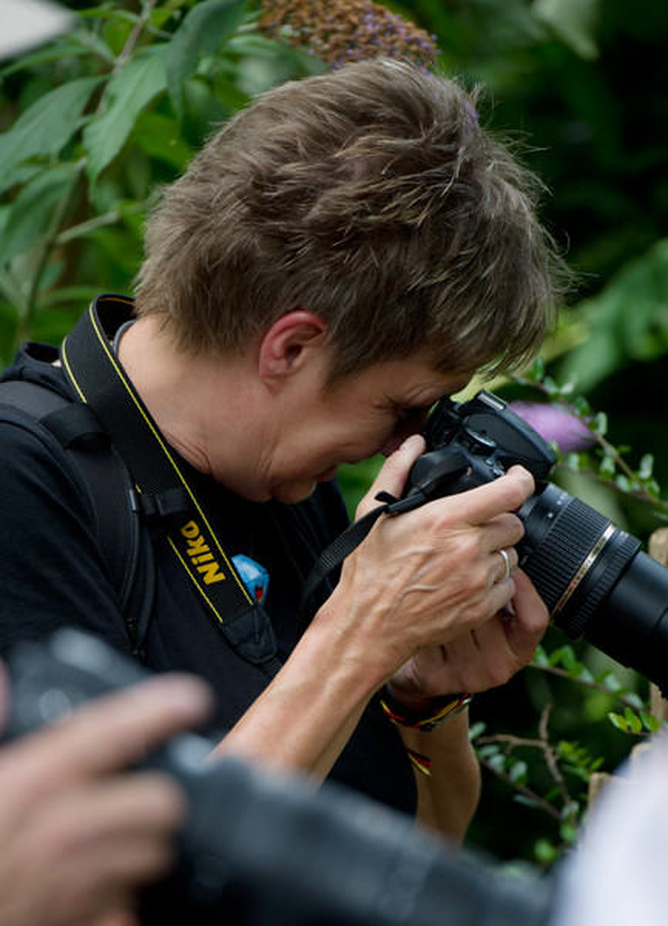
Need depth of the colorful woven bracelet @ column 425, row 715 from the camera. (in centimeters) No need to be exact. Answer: 111 centimeters
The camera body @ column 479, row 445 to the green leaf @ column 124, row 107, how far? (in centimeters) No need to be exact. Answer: 32 centimeters
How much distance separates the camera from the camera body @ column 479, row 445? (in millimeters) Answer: 1060 millimeters
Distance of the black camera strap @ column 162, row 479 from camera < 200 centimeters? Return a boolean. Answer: True
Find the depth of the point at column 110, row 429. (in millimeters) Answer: 1017 millimeters
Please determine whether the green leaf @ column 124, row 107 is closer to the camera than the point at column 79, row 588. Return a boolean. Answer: False
